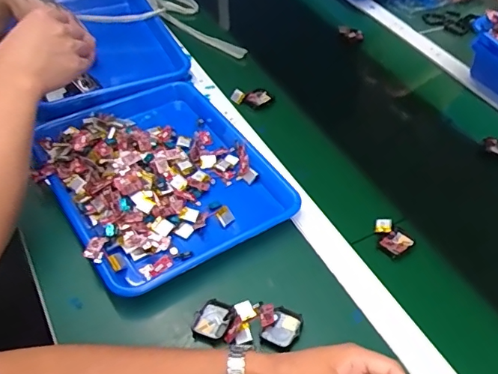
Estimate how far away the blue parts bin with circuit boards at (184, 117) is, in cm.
63.3
